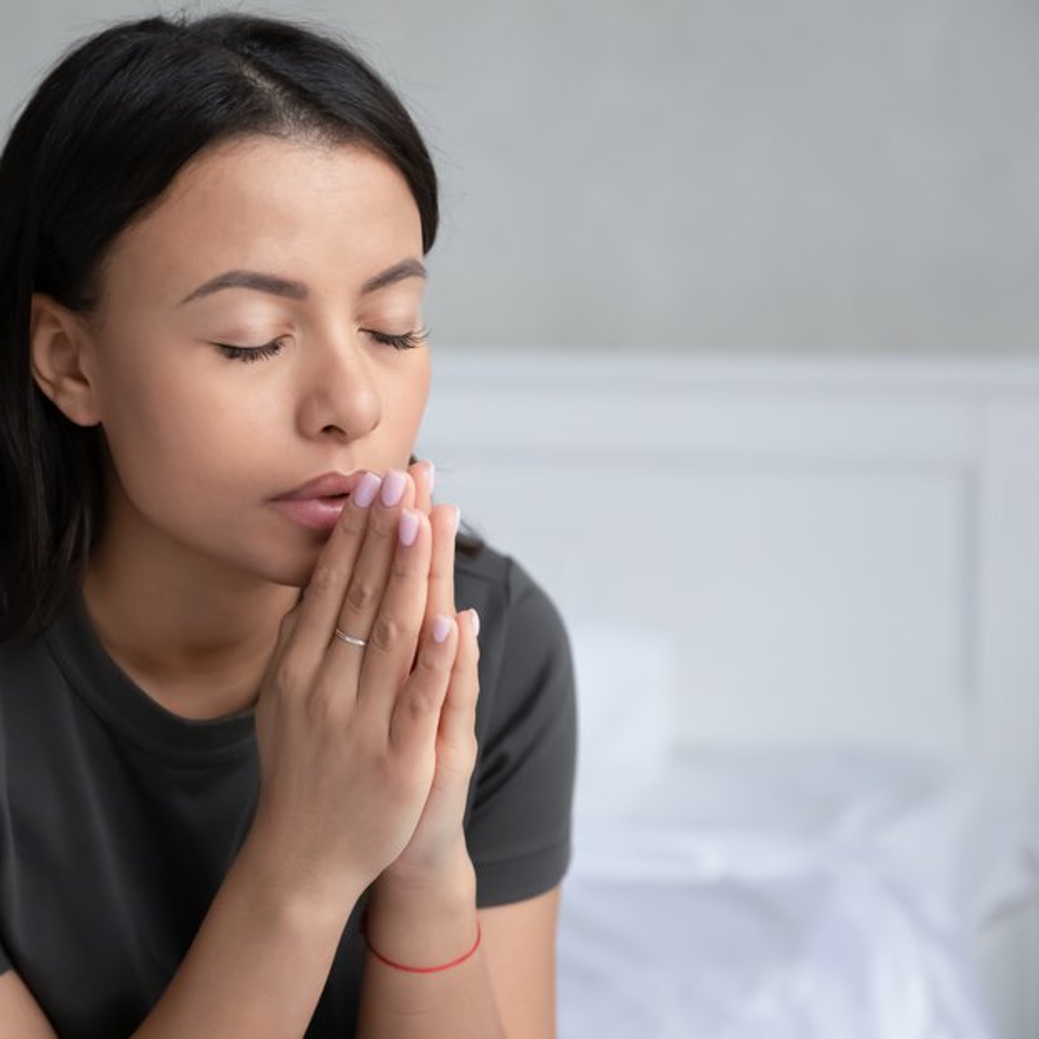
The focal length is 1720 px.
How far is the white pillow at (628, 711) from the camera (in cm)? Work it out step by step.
Opposite edges: (610, 624), (617, 813)
Physical span ≈ 21.7 cm
Span in the image = sqrt((617 - 610)^2 + (813 - 624)^2) = 189 px
Distance = focal length * physical span / span in the image = 1720 * 21.7 / 189 = 197.5 cm
